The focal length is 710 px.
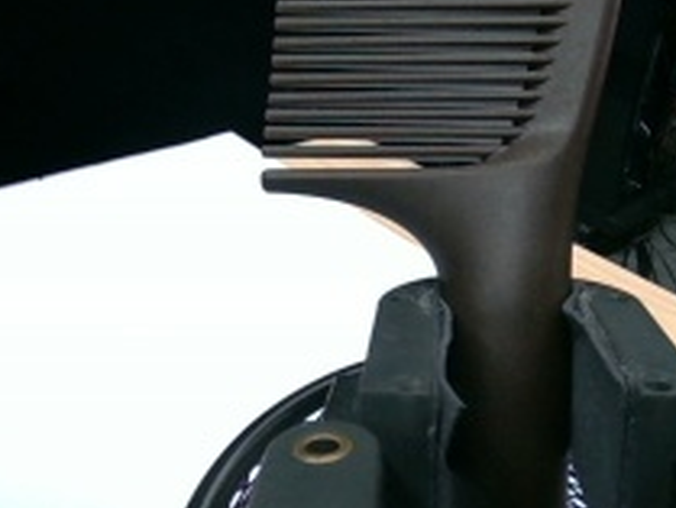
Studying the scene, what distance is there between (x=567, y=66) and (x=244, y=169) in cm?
36.8

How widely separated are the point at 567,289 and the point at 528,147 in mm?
19

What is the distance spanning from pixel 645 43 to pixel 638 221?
382 millimetres

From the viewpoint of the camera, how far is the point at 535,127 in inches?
3.28

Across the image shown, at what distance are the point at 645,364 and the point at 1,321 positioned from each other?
0.981 feet

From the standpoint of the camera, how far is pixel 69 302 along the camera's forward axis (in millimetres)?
326

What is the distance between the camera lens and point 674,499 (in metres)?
0.07

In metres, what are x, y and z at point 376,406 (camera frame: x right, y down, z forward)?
(0.004, 0.015, 0.070)

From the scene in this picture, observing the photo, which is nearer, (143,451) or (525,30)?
(525,30)

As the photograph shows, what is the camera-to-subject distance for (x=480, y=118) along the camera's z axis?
86 millimetres

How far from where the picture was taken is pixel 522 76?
8.4 centimetres

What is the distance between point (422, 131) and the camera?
0.09 metres

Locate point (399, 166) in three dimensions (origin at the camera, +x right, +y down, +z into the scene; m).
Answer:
(0.008, -0.011, 0.088)

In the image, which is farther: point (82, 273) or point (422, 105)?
point (82, 273)

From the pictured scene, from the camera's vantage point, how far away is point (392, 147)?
0.09 meters

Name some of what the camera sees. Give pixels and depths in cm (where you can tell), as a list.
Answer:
- cup (247, 470)
- dark comb (473, 105): 8.6 cm

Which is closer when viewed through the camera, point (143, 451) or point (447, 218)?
point (447, 218)

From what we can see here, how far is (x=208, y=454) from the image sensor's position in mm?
246
